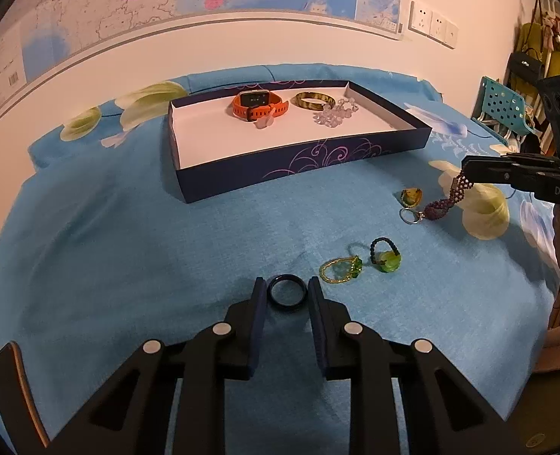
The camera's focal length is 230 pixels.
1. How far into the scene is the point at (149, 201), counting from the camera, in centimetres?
Roughly 17.2 centimetres
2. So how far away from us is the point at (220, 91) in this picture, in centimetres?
Roughly 27.7 centimetres
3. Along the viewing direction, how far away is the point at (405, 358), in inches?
Roughly 2.5 inches
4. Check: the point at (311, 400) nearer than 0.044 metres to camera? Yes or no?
No
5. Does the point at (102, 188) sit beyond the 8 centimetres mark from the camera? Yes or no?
Yes
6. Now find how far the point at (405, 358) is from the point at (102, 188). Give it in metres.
Roughly 0.263 metres
